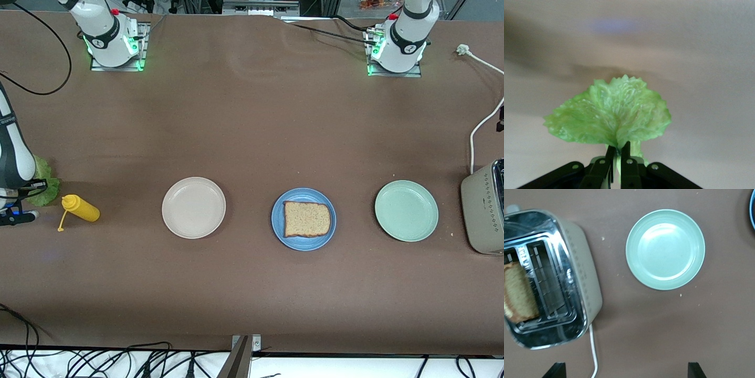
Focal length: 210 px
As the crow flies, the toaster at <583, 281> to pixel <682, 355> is 36.3 centimeters.
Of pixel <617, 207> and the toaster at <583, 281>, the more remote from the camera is pixel <617, 207>.
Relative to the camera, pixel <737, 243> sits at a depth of 52.5 centimeters.
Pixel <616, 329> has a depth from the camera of 57.5 centimeters.
